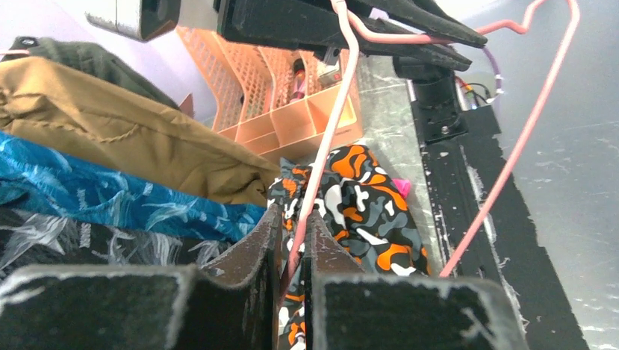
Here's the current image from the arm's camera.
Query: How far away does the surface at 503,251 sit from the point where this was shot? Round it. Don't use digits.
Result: fifteen inches
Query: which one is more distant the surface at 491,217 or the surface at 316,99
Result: the surface at 316,99
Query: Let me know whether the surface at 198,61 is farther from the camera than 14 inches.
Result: yes
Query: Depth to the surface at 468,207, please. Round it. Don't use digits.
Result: eighteen inches
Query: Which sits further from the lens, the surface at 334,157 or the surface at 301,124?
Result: the surface at 301,124
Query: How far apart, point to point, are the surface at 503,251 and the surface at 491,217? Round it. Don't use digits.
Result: two inches
